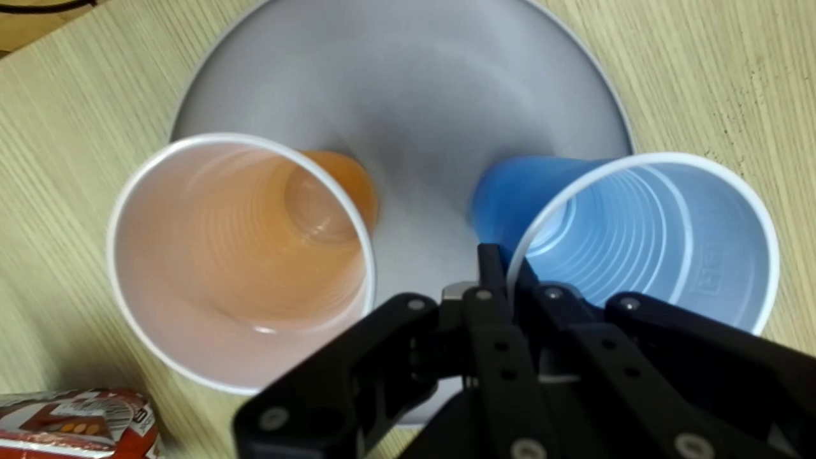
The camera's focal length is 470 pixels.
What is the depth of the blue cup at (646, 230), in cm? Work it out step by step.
True size: about 13.9 cm
Opposite edges: (472, 200), (778, 253)
Size in the image = sqrt((778 - 472)^2 + (253 - 200)^2) = 311 px
Distance from the camera = focal length * true size / size in the image = 470 * 13.9 / 311 = 21.0 cm
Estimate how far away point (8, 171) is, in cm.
28.0
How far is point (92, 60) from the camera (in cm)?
26.2
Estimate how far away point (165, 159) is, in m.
0.157
